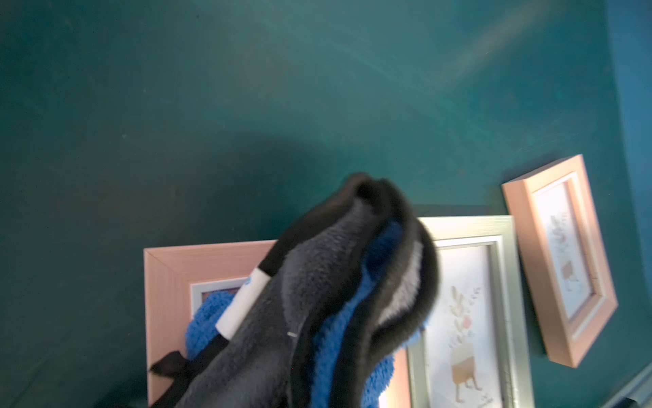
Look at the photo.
The spot at pixel 582,150 has a depth from the camera of 31.8 centimeters.
From the viewpoint of this photo, the spot at pixel 406,129 is 18.9 centimeters away.
The distance between the lens and the spot at pixel 441,333 is 18.2 centimeters.
The spot at pixel 472,48 is at a depth of 23.4 centimeters.
The z-distance from the camera to the spot at pixel 226,260 is 11.1 centimeters.
Comparing the spot at pixel 151,277 and the spot at pixel 417,15, the more distant object is the spot at pixel 417,15.
Straight-line distance, the spot at pixel 226,260 to the spot at pixel 417,15: 24.8 centimeters.
